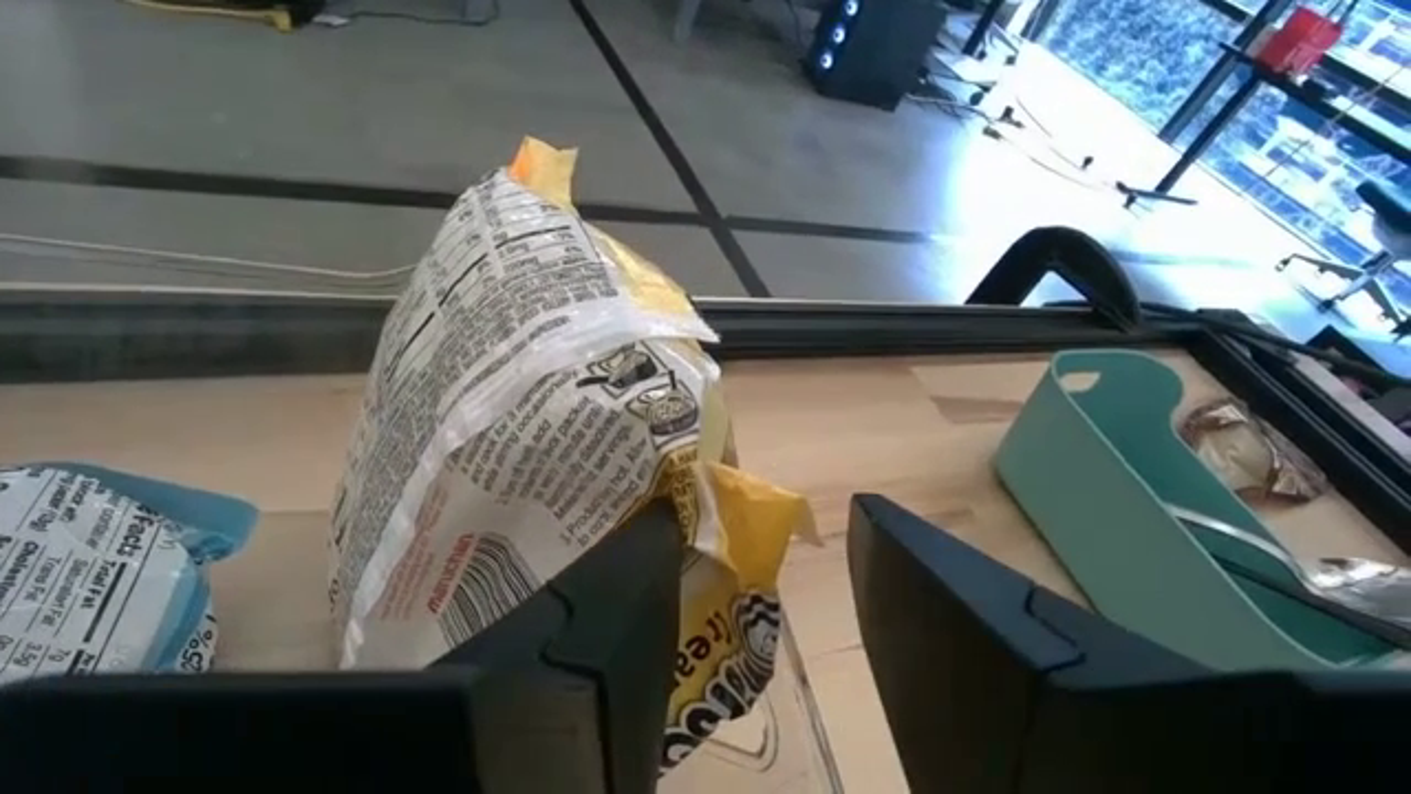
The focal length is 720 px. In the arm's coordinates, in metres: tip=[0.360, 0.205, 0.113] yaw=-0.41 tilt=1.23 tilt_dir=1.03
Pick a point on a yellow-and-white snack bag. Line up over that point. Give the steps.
Yellow-and-white snack bag: at (541, 420)
Spot straight below the gripper: (776, 528)
Gap right in the image ≈ -0.038 m
Gap up in the image ≈ 0.003 m
Image right, in the arm's axes = (cos(yaw), sin(yaw)) = (cos(-0.41), sin(-0.41)) = (0.917, -0.399)
Image up, in the arm's axes = (-sin(yaw), cos(yaw)) = (0.399, 0.917)
Move = gap right * image right + gap up * image up = -0.038 * (0.917, -0.399) + 0.003 * (0.399, 0.917) = (-0.034, 0.018) m
New position = tip + move = (0.360, 0.205) + (-0.034, 0.018) = (0.326, 0.223) m
Distance to move = sqrt((-0.034)^2 + 0.018^2) = 0.038 m
Lined up before moving (within 0.02 m)? 0.038 >= 0.02, so no
